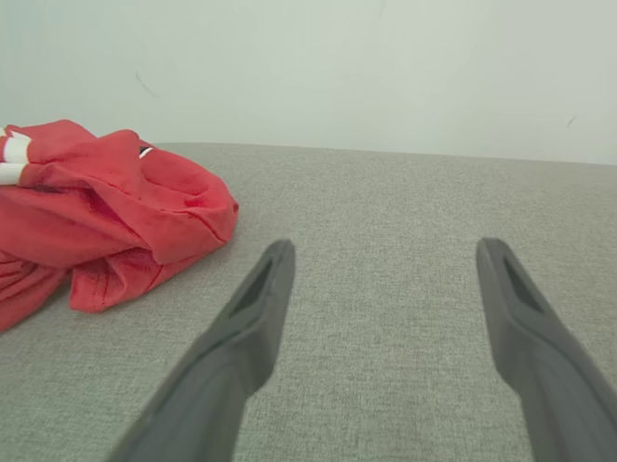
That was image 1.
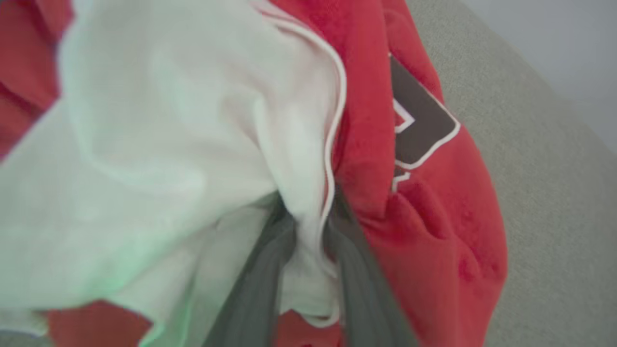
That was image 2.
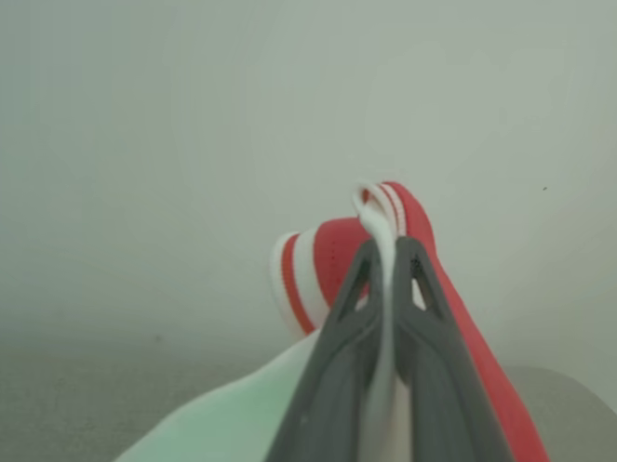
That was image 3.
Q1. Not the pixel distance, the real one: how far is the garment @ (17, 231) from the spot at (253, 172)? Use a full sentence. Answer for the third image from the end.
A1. The distance separating the garment @ (17, 231) and the spot at (253, 172) is roughly 20.6 cm.

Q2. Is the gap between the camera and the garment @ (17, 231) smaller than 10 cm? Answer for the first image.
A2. Nope.

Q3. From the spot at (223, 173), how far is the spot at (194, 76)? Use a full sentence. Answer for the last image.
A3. The segment joining the spot at (223, 173) and the spot at (194, 76) has a length of 9.1 cm.

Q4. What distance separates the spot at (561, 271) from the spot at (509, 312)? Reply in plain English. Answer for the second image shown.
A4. Straight-line distance, the spot at (561, 271) to the spot at (509, 312): 6.4 cm.

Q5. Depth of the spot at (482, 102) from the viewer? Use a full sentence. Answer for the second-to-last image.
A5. The camera sees the spot at (482, 102) at a depth of 18.4 cm.

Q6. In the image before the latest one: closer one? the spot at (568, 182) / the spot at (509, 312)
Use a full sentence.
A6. Out of the spot at (568, 182) and the spot at (509, 312), closest to the camera is the spot at (509, 312).

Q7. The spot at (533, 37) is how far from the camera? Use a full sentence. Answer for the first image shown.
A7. From the lens, the spot at (533, 37) is about 53.8 cm away.

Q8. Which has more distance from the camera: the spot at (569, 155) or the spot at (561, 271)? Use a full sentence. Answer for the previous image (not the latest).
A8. Comparing how far the spot at (561, 271) and the spot at (569, 155) are from the camera, the farther is the spot at (569, 155).

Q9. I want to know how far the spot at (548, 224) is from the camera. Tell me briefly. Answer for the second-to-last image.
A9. The depth of the spot at (548, 224) is 17.3 cm.

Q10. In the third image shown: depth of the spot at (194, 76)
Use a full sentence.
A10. The spot at (194, 76) lies at roughly 41.0 cm from the camera.

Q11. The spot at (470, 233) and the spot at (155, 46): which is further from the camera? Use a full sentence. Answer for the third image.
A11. Of the spot at (470, 233) and the spot at (155, 46), the one with the larger depth is the spot at (470, 233).

